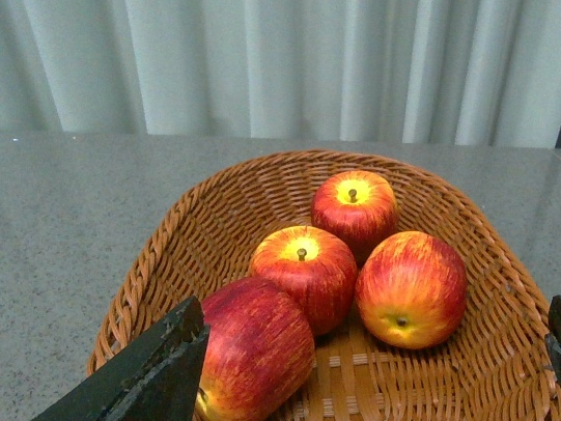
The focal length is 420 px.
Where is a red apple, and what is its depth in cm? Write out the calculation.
Position in the image: (303, 258)
Edges: (271, 233), (350, 308)
Apparent span = √((350 − 271)² + (308 − 233)²) = 109 px
Actual span ≈ 6.9 cm
Depth = focal length × actual span / apparent span = 420 × 6.9 / 109 = 26.6 cm
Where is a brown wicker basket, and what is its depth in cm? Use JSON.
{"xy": [478, 395], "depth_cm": 22.6}
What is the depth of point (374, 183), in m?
0.322
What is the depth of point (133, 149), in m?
0.583
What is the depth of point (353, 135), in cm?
64.8
